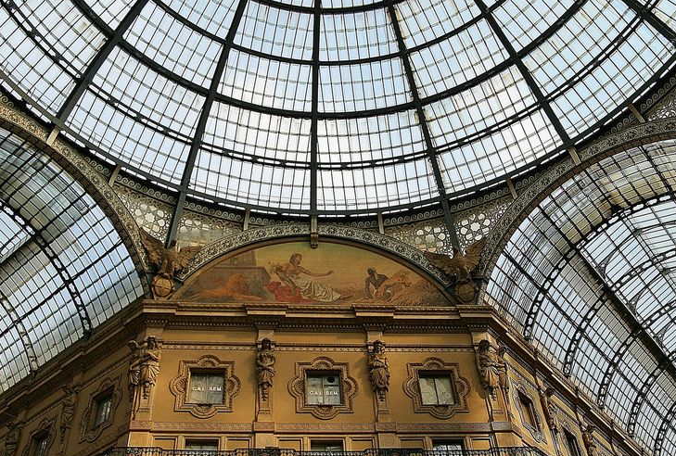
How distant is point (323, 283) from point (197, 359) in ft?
24.3

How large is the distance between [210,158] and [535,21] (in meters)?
18.1

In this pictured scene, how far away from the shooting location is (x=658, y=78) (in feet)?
102

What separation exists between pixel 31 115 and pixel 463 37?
21.6 meters

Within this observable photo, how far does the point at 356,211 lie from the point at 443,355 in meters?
9.80

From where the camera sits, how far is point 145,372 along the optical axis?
29343 mm

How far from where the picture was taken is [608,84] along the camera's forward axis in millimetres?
33573

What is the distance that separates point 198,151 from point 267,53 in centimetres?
639

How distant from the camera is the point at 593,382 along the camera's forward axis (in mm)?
46315

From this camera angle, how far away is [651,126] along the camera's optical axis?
31.3 metres

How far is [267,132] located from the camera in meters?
37.8

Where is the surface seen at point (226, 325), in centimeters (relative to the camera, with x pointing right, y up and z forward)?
(-515, -453, 3164)

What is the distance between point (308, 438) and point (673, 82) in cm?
2233

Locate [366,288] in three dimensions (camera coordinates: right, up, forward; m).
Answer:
(1.44, -3.04, 34.32)

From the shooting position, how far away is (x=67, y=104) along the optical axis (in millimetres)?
32699

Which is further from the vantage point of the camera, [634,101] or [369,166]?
[369,166]

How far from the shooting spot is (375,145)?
3830 centimetres

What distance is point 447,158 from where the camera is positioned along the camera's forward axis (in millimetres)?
37751

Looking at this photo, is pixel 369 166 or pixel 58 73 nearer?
pixel 58 73

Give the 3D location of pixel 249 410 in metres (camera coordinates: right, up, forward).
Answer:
(-3.73, -7.72, 28.97)
